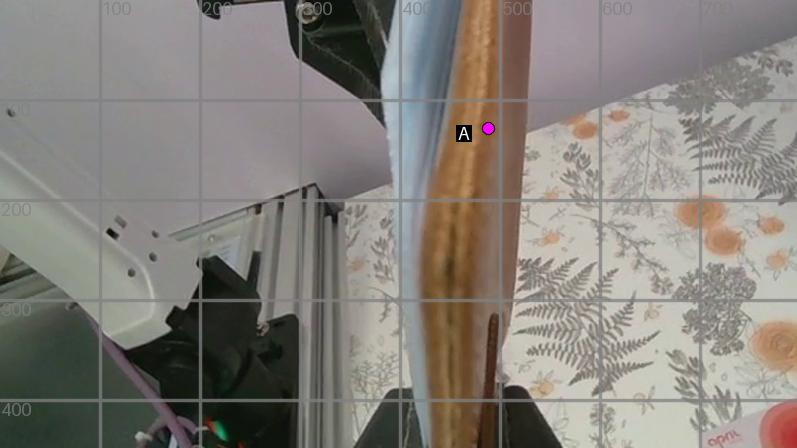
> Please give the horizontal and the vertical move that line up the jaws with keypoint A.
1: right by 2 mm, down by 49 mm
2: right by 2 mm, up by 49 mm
2: right by 2 mm, up by 49 mm
